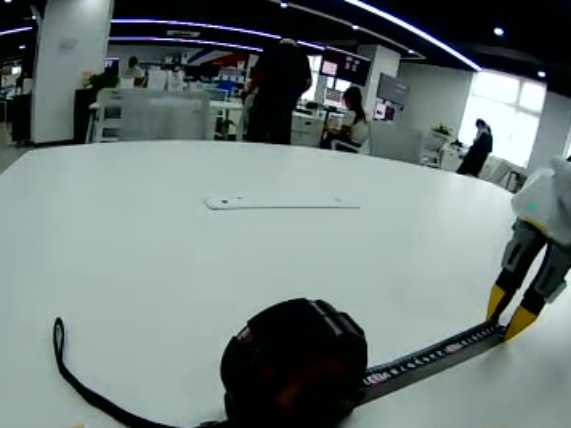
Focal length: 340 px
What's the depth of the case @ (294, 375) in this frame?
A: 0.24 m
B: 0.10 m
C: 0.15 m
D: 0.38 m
C
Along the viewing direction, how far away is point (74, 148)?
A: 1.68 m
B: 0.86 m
B
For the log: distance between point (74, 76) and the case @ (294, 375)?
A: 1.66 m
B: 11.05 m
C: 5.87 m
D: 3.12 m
C
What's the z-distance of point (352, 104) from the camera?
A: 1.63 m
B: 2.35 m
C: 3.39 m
C
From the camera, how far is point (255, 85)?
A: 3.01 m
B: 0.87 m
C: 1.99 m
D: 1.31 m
A
